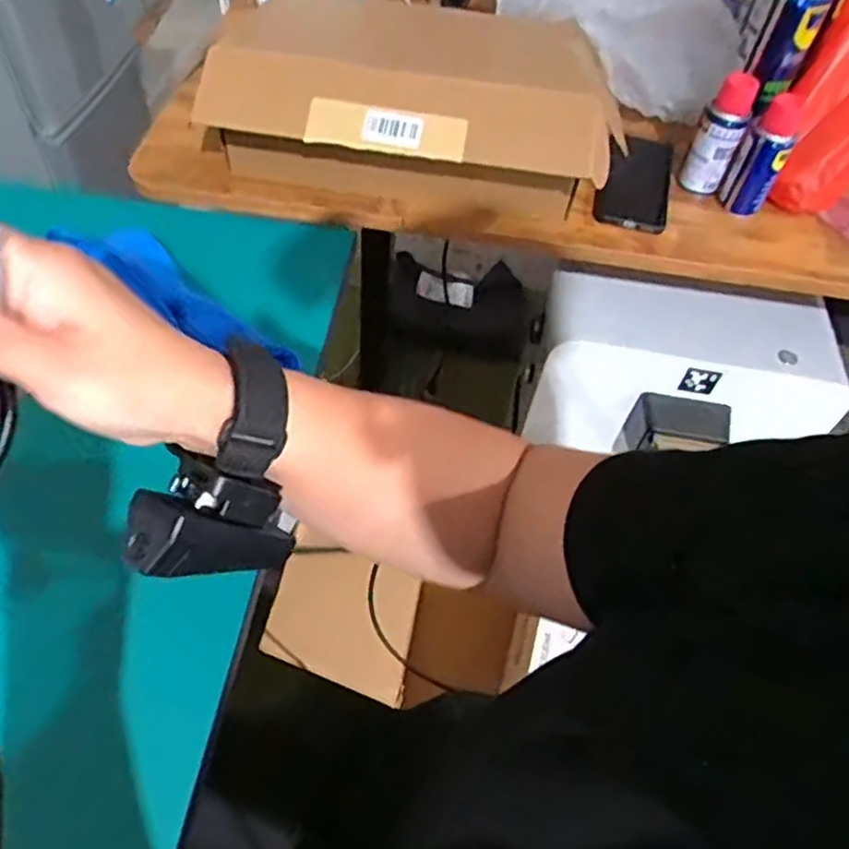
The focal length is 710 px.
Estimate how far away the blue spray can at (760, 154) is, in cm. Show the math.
Endpoints: (795, 95), (730, 213)
True size ≈ 13.9 cm
Size in the image = √((795 − 730)² + (213 − 95)²) = 135 px
Depth = focal length × true size / size in the image = 710 × 13.9 / 135 = 73.1 cm
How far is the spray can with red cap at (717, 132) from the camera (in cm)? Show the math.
Endpoints: (745, 72), (694, 193)
True size ≈ 13.6 cm
Size in the image = √((745 − 694)² + (193 − 72)²) = 131 px
Depth = focal length × true size / size in the image = 710 × 13.6 / 131 = 73.7 cm
